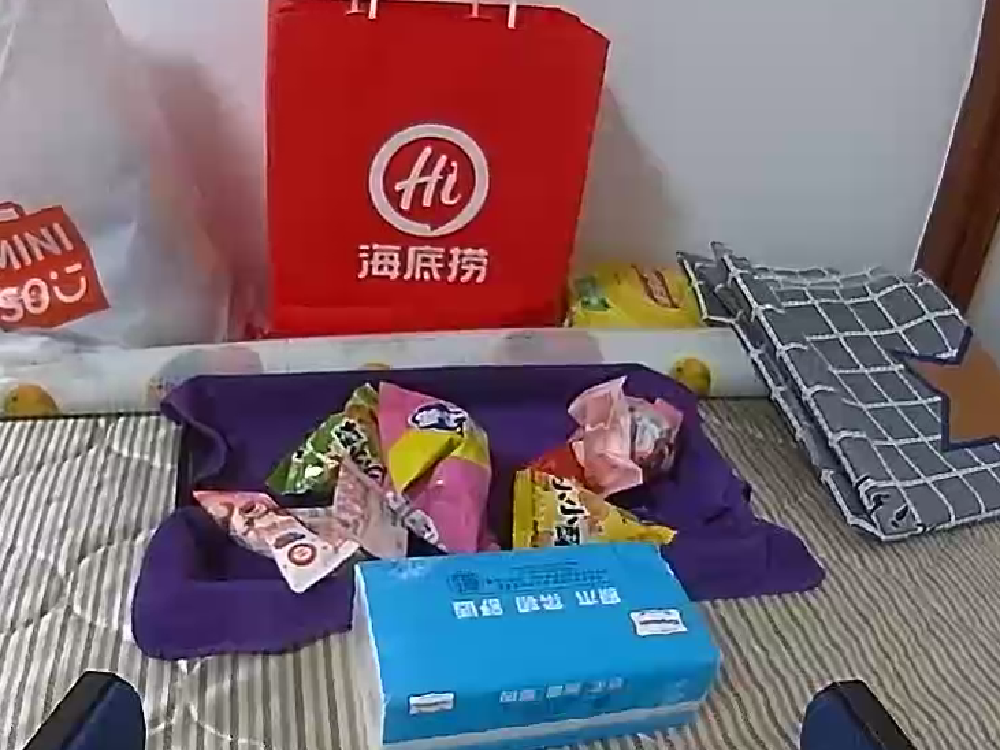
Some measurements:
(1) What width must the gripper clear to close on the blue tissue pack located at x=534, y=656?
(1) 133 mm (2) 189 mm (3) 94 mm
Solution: (3) 94 mm
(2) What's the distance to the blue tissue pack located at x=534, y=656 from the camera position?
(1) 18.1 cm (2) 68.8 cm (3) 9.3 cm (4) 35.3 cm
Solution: (4) 35.3 cm
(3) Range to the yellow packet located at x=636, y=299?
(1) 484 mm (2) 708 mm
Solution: (2) 708 mm
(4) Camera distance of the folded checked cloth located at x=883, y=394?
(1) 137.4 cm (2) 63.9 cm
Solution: (2) 63.9 cm
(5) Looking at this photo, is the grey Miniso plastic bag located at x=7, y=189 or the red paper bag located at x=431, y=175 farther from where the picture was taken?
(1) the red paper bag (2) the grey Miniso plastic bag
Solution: (1) the red paper bag
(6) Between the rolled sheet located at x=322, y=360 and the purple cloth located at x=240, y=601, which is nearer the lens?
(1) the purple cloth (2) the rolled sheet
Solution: (1) the purple cloth
